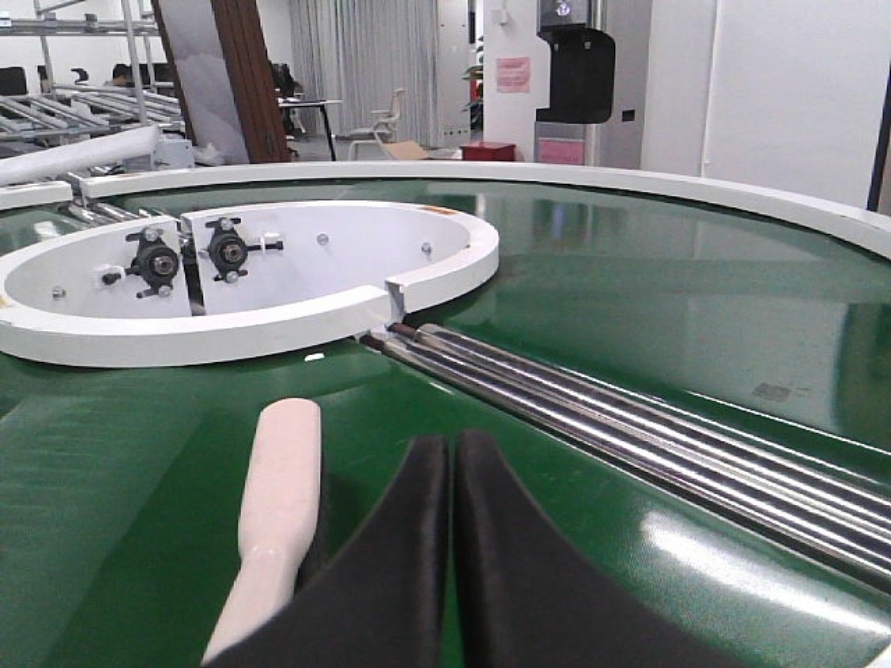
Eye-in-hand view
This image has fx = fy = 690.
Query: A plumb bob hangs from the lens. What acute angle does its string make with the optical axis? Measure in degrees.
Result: 68
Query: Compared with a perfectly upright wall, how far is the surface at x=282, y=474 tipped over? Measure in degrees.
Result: 87
